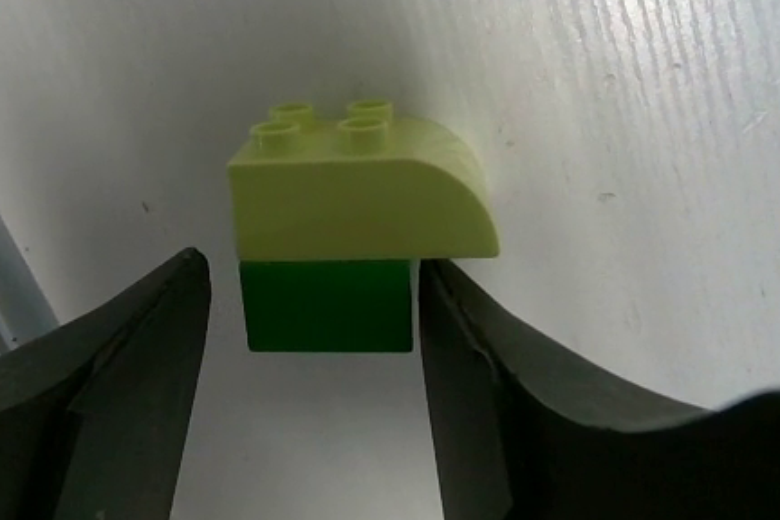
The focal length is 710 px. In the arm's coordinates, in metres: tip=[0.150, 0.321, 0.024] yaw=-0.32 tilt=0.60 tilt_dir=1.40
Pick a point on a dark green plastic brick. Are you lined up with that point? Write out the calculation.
Dark green plastic brick: pixel (327, 307)
Where the gripper would land if lowered straight down: (311, 268)
Error right in the image ≈ 0.006 m
Error up in the image ≈ 0.000 m
Image right, in the arm's axes = (cos(yaw), sin(yaw)) = (cos(-0.32), sin(-0.32)) = (0.949, -0.315)
Image up, in the arm's axes = (-sin(yaw), cos(yaw)) = (0.315, 0.949)
Move = error right * image right + error up * image up = 0.006 * (0.949, -0.315) + 0.000 * (0.315, 0.949) = (0.006, -0.002) m
New position = tip + move = (0.150, 0.321) + (0.006, -0.002) = (0.156, 0.319) m
Distance to move = sqrt(0.006^2 + (-0.002)^2) = 0.006 m
Lined up (within 0.02 m)? 0.006 < 0.02, so yes
